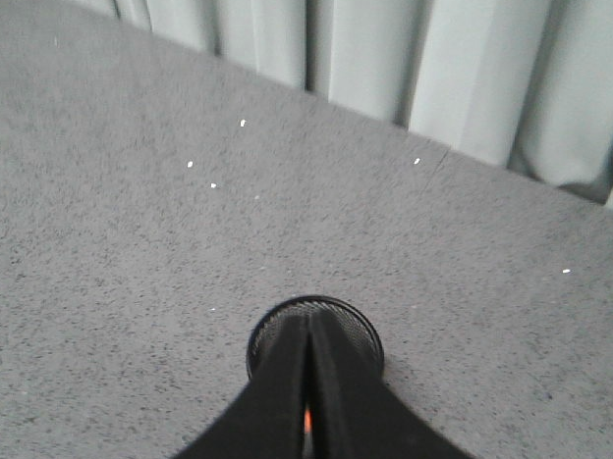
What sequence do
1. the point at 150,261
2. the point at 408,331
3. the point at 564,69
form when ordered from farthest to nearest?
1. the point at 564,69
2. the point at 150,261
3. the point at 408,331

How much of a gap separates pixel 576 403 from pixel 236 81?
21.38 inches

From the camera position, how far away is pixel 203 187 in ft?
1.760

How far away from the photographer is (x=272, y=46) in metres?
0.633

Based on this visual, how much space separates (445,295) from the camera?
0.458 meters

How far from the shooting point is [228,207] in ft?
1.704

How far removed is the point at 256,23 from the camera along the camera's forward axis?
62.1 cm

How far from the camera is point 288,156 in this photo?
576mm

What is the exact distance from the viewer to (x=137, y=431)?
1.211 feet

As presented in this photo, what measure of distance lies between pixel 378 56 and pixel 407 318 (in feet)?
1.043

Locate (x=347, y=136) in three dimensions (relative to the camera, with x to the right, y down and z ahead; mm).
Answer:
(51, -117, 602)

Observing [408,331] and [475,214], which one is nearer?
[408,331]

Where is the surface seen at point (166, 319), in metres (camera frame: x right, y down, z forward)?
(-0.124, 0.079, 0.430)

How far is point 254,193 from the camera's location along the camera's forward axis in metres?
0.534

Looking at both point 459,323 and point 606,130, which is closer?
point 459,323

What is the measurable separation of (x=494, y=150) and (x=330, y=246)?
248 millimetres

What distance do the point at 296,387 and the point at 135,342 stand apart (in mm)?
371

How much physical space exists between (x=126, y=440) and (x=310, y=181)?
12.33 inches

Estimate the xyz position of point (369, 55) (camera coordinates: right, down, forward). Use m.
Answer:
(0.076, -0.210, 0.575)

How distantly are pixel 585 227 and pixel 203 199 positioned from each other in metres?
0.413

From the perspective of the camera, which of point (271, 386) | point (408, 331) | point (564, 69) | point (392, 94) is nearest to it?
point (271, 386)

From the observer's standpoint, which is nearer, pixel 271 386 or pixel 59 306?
pixel 271 386

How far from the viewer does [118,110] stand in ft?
2.035
